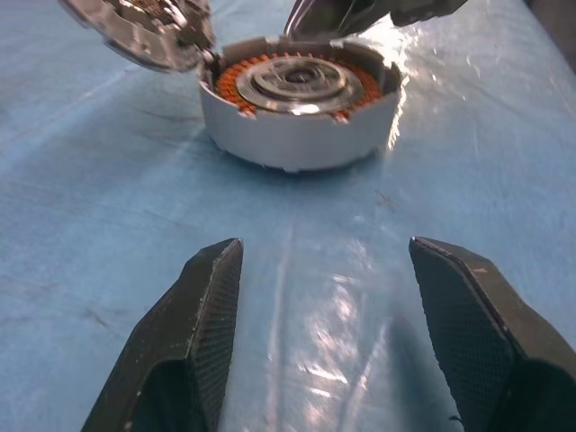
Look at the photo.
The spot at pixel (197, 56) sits 0.164m from the camera.
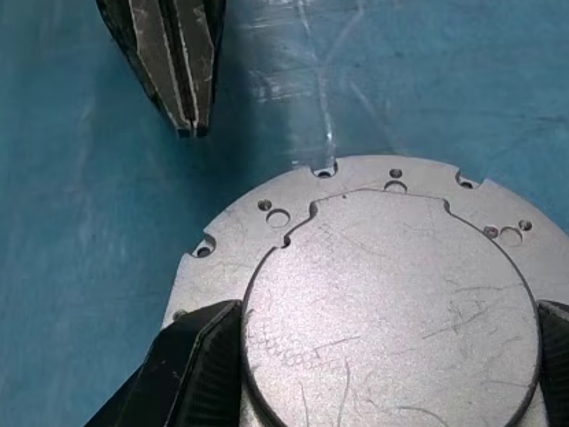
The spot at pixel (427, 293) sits 0.097m from the camera.
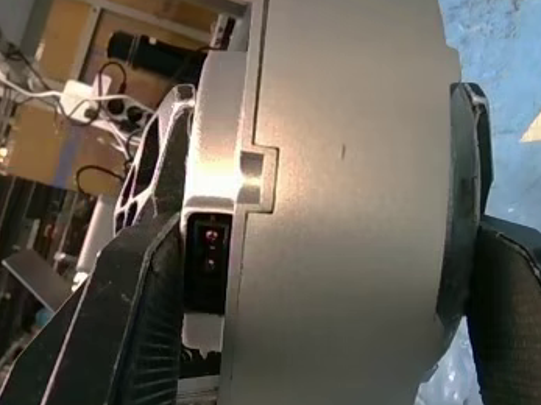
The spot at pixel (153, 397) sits 0.077m from the camera.
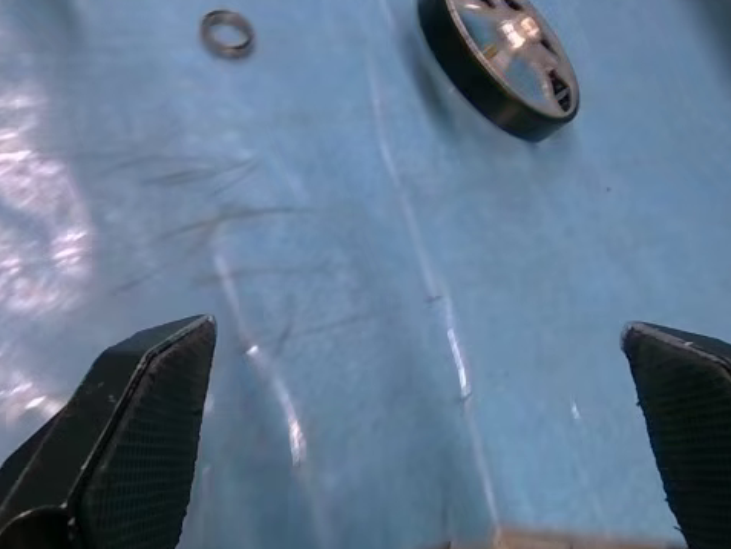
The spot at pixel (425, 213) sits 0.231m from the camera.
